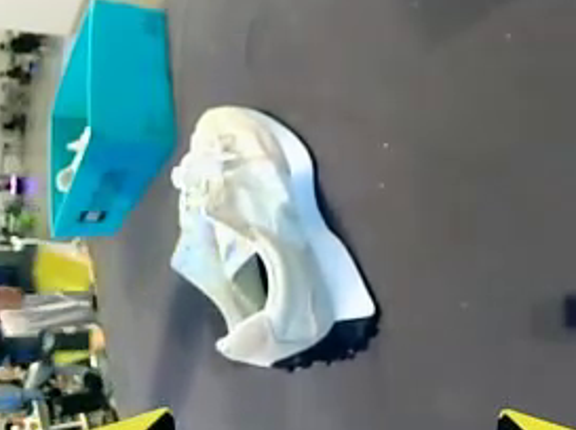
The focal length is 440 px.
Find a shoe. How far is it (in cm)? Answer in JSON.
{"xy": [269, 247], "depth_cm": 33.6}
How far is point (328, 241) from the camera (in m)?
0.384
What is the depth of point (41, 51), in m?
5.992
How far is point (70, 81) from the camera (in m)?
0.738
